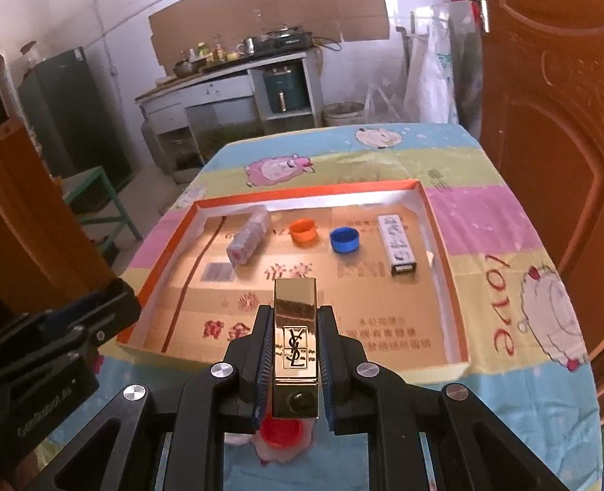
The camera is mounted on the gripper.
[request] Which has more distance from the camera: the spot at [302, 341] or the spot at [258, 195]?
[reply] The spot at [258, 195].
[request] Distance, the spot at [359, 117] to the spot at [275, 247]?
[reply] 157.2cm.
[request] Need depth of the spot at [131, 128] from the camera.
[reply] 229.2cm.
[request] In this picture, how far from the camera is the spot at [514, 287]?
[reply] 22.2cm.
[request] Which of the spot at [163, 373] and the spot at [359, 117] is at the front, depth-wise?
[reply] The spot at [163, 373].
